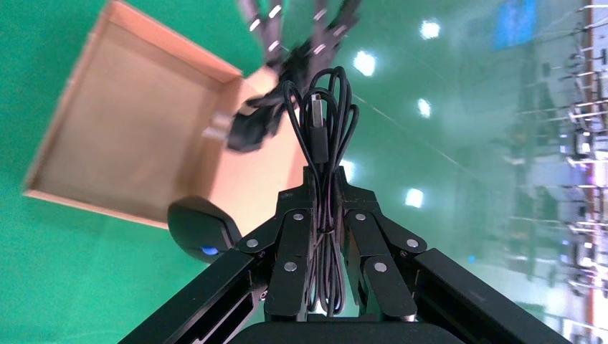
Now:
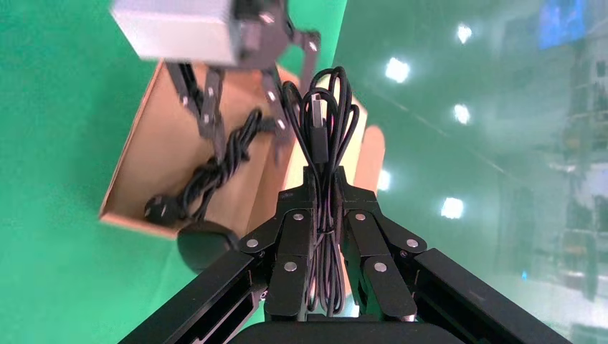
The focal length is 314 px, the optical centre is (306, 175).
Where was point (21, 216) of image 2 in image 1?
out of view
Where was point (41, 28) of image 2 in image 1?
out of view
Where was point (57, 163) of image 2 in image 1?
out of view
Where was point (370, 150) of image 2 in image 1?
hidden
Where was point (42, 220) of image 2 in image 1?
out of view
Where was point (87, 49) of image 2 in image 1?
[19, 30]
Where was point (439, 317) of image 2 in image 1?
on the gripper
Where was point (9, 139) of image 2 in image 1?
out of view
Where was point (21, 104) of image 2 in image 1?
out of view
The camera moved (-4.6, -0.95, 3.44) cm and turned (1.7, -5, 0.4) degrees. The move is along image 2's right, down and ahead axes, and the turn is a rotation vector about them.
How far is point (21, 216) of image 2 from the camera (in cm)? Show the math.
In image 1: out of view, so can't triangulate
Estimated depth ≈ 29.2 cm
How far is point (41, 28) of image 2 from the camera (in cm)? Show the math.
In image 1: out of view, so can't triangulate
Estimated depth ≈ 30.9 cm
